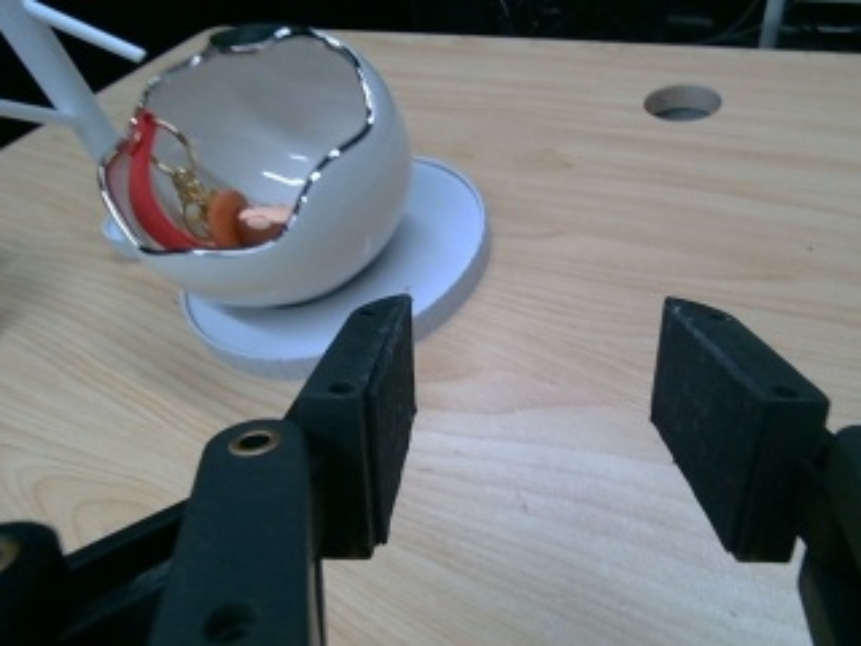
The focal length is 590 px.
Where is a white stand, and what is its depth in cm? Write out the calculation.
Position in the image: (437, 248)
Endpoints: (226, 360), (485, 212)
Size in the image = √((485 − 226)² + (360 − 212)²) = 298 px
Real size ≈ 15.0 cm
Depth = focal length × real size ÷ size in the image = 590 × 15.0 ÷ 298 = 29.7 cm
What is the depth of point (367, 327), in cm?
9.3
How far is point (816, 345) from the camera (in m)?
0.241
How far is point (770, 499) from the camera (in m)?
0.076
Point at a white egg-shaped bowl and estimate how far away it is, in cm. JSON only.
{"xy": [329, 222], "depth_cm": 23.6}
